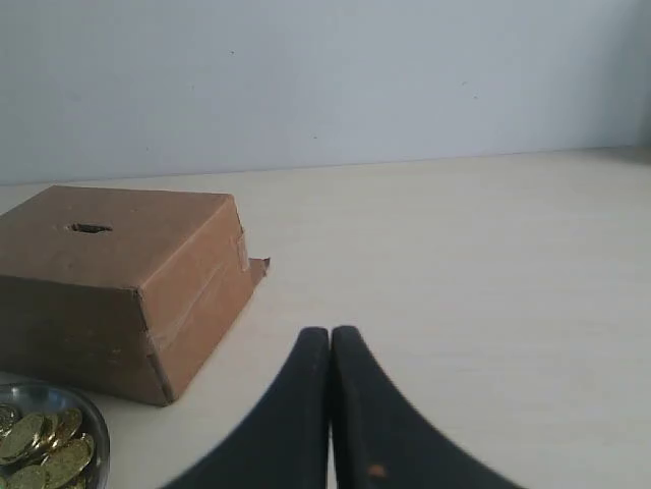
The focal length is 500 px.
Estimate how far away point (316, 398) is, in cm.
8.5
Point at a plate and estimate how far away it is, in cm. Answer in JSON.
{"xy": [90, 417], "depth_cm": 33.8}
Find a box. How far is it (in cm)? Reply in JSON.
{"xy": [122, 294], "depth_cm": 31.1}
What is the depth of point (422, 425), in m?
0.08
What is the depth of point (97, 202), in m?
0.43
